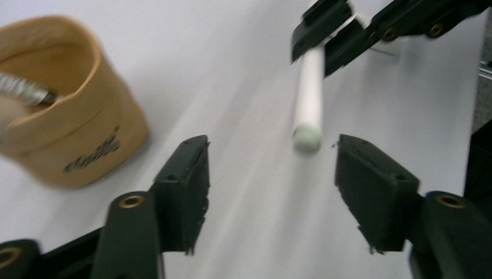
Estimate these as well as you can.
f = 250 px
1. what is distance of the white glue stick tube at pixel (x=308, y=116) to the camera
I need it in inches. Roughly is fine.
5 inches, roughly.
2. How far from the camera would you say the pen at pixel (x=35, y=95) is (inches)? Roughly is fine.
The depth is 5 inches.
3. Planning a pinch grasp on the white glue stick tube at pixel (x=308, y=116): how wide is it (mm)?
It's about 12 millimetres across.
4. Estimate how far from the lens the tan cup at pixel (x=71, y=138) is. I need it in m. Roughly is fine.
It's 0.13 metres away.
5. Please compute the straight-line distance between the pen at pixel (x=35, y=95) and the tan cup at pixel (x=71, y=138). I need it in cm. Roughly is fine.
3 centimetres or so.
